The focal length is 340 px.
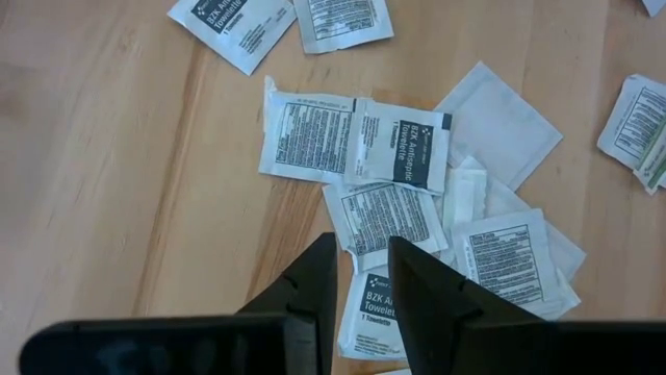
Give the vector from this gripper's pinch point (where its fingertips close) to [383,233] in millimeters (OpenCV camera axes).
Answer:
(15, 4, 72)

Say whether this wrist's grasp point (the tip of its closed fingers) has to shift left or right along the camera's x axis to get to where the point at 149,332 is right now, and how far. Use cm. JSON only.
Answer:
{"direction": "left", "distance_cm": 3.0}

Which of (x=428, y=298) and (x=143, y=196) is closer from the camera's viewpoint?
(x=428, y=298)

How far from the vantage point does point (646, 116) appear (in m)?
0.198

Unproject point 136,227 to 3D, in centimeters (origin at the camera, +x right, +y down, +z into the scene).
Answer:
(-10.6, 2.0, 17.8)

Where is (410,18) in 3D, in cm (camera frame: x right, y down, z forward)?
(4.4, -10.2, 19.8)

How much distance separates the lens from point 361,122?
0.613 ft

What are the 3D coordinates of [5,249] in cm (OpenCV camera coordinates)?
(-17.2, 3.1, 17.4)

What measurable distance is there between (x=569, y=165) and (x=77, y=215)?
0.275 metres

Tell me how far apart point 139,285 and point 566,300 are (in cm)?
23.1

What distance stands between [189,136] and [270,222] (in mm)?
64

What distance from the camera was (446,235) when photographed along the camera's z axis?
0.184 m

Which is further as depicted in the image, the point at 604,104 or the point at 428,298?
the point at 604,104

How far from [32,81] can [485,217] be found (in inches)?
10.23

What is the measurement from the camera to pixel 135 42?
18.8 centimetres

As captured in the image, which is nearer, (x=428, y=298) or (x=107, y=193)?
(x=428, y=298)

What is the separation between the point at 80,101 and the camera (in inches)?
7.20

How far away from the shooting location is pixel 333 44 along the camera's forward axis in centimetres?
19.3

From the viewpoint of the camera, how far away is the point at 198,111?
18.6cm

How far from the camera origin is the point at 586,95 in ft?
0.653

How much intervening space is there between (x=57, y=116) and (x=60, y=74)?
0.077 ft

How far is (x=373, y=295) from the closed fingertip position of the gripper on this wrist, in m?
0.079

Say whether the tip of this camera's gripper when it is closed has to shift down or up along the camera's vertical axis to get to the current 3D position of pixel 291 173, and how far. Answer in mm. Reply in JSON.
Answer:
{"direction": "up", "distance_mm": 28}

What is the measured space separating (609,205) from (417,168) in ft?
0.378

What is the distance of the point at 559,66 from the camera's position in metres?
0.200
